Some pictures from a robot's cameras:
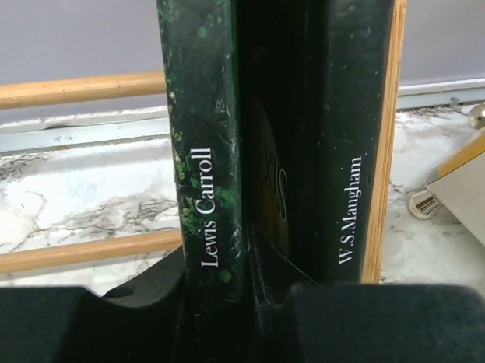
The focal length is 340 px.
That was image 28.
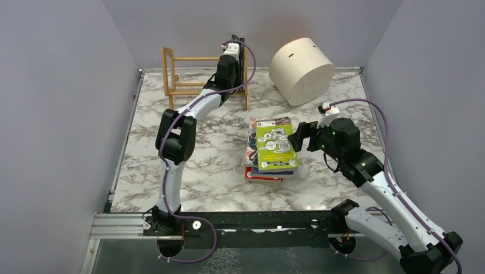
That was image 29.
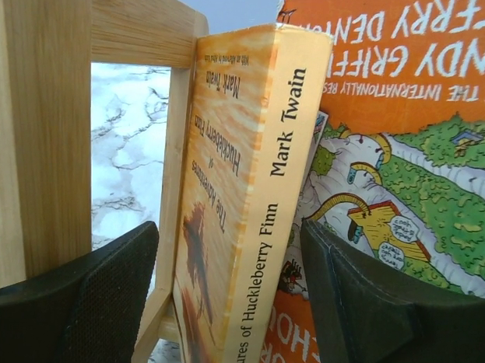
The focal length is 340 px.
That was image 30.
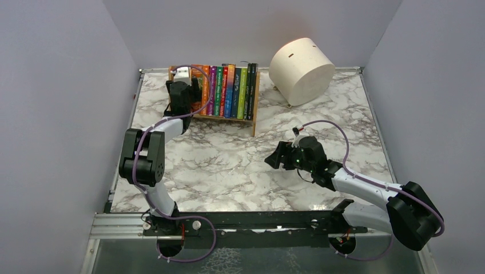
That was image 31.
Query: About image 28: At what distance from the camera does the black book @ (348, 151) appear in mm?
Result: 91
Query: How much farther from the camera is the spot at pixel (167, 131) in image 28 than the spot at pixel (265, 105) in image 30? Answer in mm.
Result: 252
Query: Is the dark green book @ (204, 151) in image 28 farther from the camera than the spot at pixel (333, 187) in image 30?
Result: No.
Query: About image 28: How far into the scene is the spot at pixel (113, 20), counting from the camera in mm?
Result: 255
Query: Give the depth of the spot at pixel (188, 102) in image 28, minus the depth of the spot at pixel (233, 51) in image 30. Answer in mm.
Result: -57
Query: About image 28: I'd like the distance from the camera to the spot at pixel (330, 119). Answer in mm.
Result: 88
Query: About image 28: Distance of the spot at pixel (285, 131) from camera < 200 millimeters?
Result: Yes.
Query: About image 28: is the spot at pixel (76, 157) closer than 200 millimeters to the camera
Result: No.
